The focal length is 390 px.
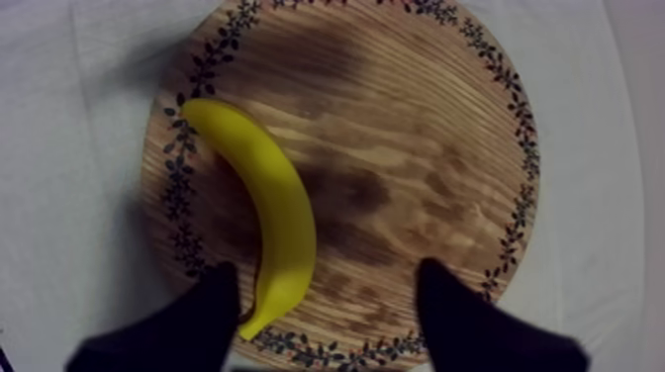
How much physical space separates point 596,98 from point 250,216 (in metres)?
0.362

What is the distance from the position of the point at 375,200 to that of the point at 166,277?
14.6 cm

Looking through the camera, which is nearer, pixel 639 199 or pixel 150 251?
pixel 150 251

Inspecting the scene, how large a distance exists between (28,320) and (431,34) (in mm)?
359

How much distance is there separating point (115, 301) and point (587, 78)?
0.462 m

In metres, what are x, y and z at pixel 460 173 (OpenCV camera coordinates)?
(0.088, -0.010, 0.282)

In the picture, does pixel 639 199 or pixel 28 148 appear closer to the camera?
pixel 28 148

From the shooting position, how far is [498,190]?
0.955ft

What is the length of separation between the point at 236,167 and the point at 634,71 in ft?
1.539

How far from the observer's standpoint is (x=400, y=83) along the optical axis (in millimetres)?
262

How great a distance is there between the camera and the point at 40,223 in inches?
7.53

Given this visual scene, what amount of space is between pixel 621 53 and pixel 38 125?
22.46 inches

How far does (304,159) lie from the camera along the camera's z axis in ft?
0.807

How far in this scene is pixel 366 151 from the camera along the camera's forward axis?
10.18 inches

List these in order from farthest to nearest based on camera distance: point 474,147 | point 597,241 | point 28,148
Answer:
point 597,241, point 474,147, point 28,148

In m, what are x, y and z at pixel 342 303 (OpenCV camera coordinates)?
(0.000, 0.080, 0.258)

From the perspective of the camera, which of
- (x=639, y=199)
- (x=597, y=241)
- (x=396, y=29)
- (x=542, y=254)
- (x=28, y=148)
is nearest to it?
(x=28, y=148)

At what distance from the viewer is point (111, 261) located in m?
0.209

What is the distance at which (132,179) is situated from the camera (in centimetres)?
21.1

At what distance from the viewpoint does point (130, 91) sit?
0.206 m

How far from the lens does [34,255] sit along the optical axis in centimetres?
19.0

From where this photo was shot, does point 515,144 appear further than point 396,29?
Yes

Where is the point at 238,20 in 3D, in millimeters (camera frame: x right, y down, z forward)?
(-66, -106, 220)
